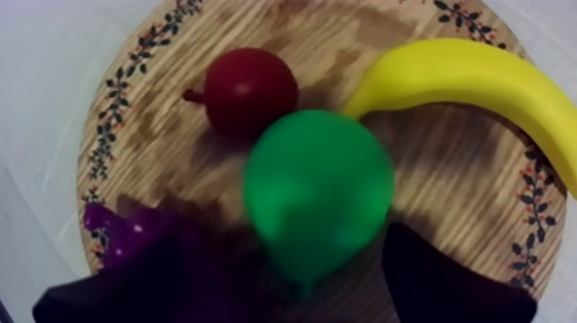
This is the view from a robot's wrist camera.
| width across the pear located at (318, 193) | 2.5 inches |
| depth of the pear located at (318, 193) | 4.8 inches |
